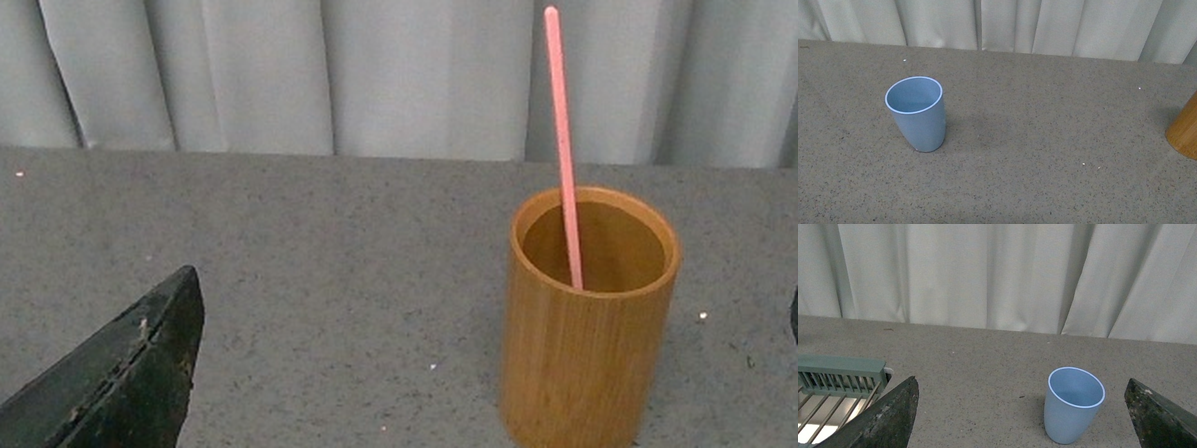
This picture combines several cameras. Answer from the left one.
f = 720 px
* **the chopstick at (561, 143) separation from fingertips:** 28 centimetres
